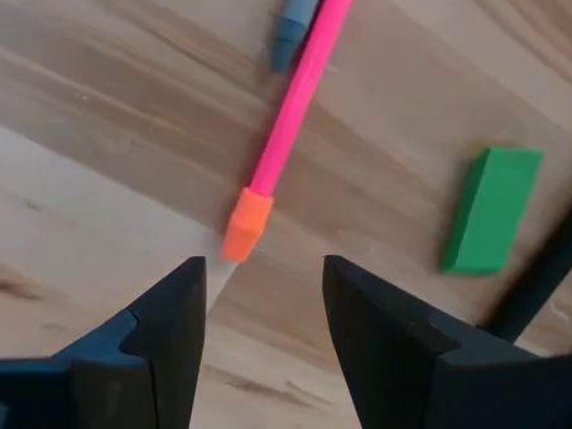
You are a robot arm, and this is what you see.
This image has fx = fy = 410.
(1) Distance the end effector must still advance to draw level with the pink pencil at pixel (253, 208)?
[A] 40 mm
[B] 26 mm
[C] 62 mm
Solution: [B]
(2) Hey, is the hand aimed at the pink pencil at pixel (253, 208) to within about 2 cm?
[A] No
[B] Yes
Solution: [B]
